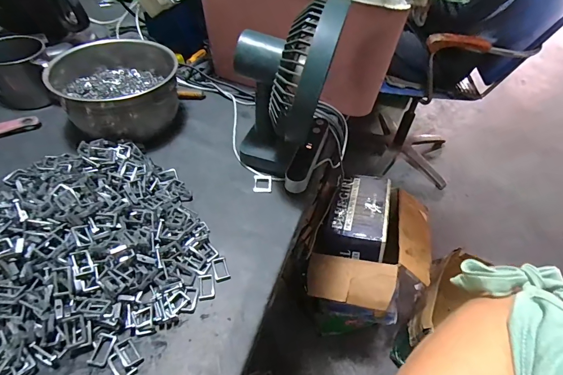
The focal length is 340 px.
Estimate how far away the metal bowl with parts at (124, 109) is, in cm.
49.1
